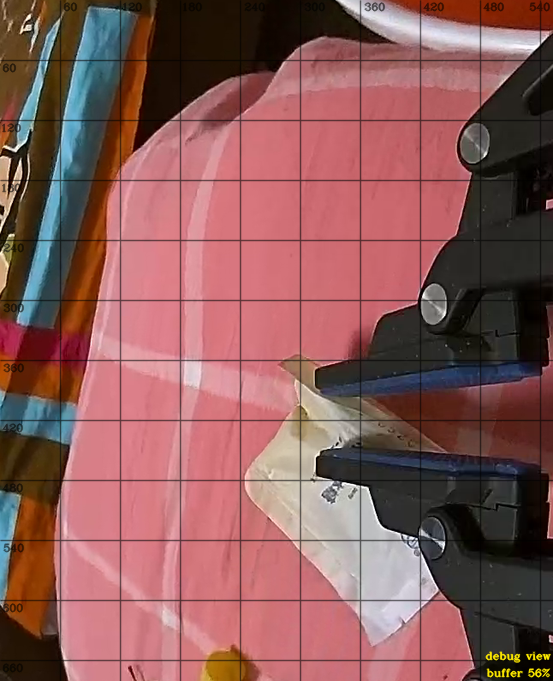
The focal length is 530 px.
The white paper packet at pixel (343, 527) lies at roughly 0.136 m from the camera.
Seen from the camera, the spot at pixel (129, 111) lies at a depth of 0.550 m.
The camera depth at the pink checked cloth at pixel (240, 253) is 0.174 m.
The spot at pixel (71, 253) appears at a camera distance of 0.545 m.
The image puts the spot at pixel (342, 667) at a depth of 0.138 m.
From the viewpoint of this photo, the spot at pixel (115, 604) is 0.228 m away.
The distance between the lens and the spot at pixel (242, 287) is 0.174 m.
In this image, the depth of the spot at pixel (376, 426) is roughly 0.126 m.
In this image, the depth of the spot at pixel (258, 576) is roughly 0.166 m.
